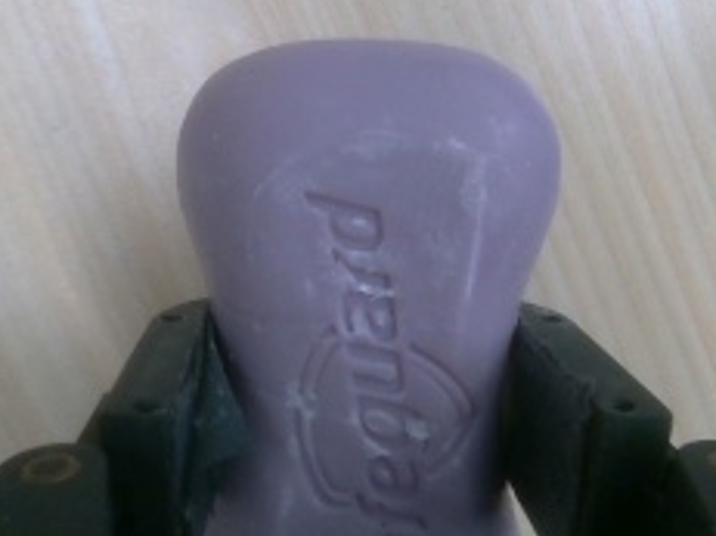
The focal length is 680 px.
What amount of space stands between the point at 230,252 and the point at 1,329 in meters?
0.071

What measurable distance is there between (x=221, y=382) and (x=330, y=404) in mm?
15

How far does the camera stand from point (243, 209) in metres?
0.078

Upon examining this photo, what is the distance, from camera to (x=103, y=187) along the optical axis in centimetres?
13.3

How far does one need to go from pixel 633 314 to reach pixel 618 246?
20mm

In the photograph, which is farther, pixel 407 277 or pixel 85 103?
pixel 85 103

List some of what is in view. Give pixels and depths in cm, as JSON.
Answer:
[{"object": "soap", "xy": [367, 351], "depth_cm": 8.0}]

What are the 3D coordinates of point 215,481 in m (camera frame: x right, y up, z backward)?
(-0.019, -0.028, -0.085)

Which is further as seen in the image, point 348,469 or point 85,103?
point 85,103

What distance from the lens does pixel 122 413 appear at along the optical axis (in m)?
0.067

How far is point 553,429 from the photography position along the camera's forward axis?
0.080 meters

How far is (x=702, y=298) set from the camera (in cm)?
20.6

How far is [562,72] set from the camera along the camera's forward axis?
18.5 centimetres

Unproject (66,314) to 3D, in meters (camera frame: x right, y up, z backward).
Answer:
(-0.058, -0.009, -0.129)

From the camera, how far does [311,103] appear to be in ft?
0.256

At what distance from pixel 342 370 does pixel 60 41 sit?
3.75 inches

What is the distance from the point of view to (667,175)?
0.200 metres

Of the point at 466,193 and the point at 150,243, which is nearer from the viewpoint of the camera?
the point at 466,193
